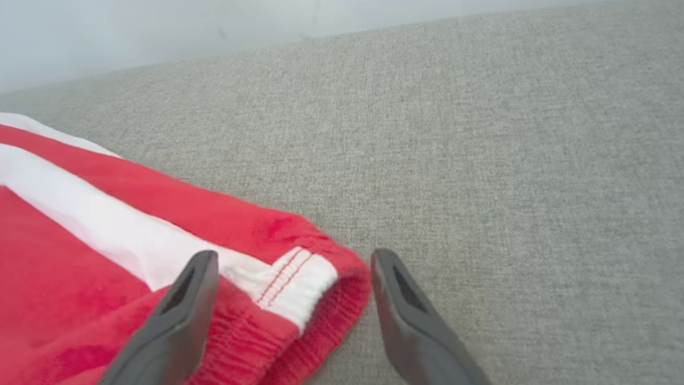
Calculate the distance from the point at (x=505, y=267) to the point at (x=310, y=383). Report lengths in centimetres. Around 6.9 cm
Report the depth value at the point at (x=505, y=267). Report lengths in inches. Around 4.8 in
